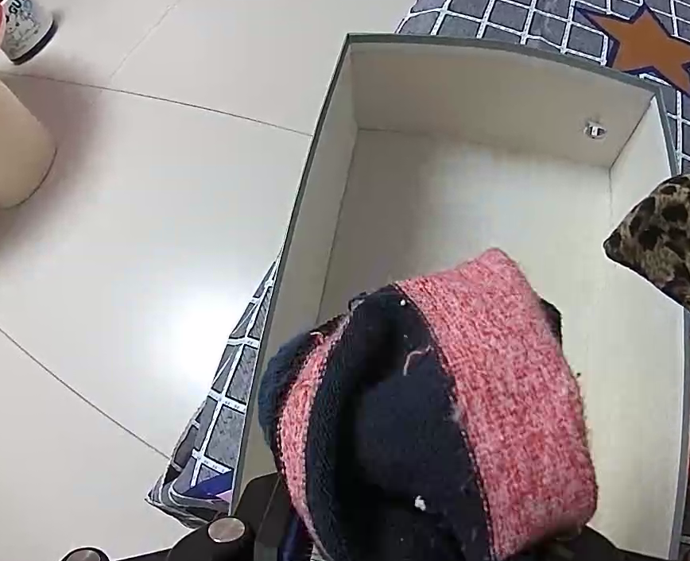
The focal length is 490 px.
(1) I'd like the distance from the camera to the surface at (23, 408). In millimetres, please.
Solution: 944 millimetres
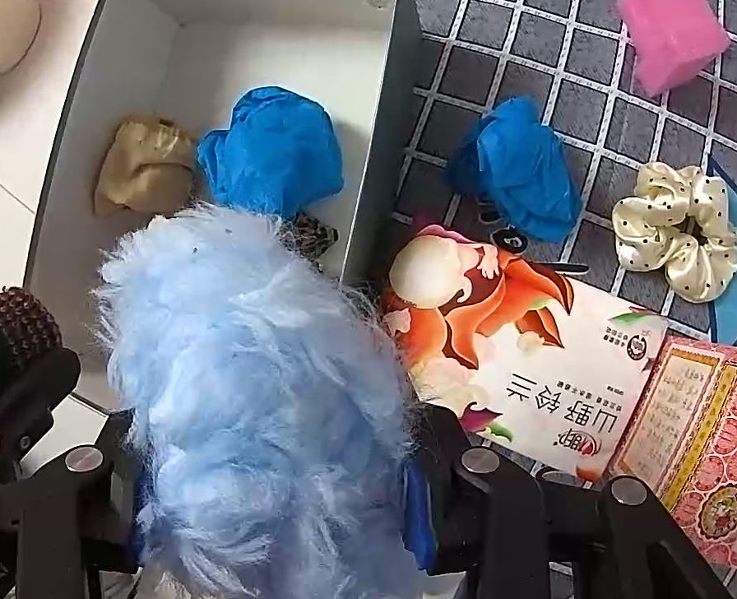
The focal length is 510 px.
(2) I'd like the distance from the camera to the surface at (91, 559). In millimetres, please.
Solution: 61 millimetres
